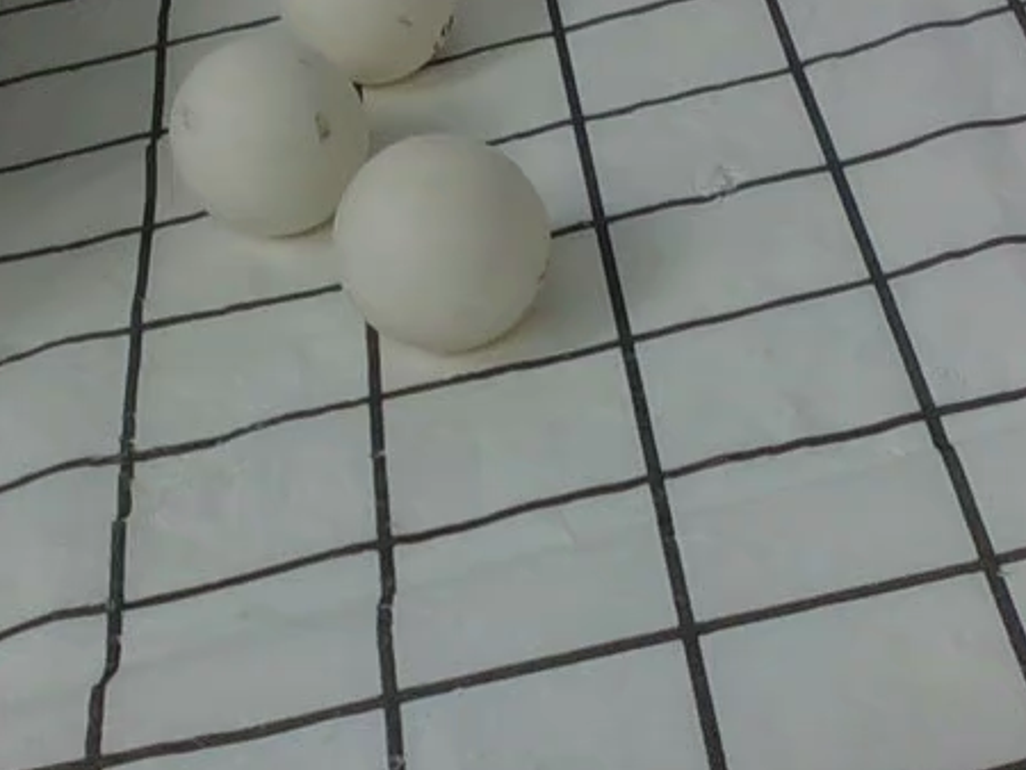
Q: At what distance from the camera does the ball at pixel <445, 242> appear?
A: The ball at pixel <445, 242> sits about 37.6 cm away.
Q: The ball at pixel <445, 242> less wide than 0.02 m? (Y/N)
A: N
